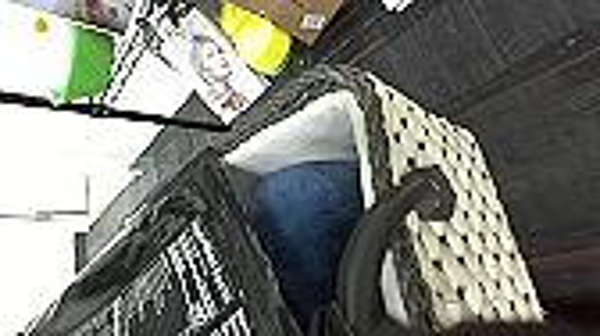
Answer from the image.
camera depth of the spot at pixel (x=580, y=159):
0.559m.
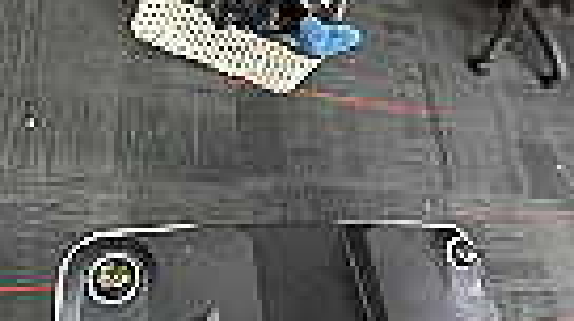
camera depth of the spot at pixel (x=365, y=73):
1.109m.
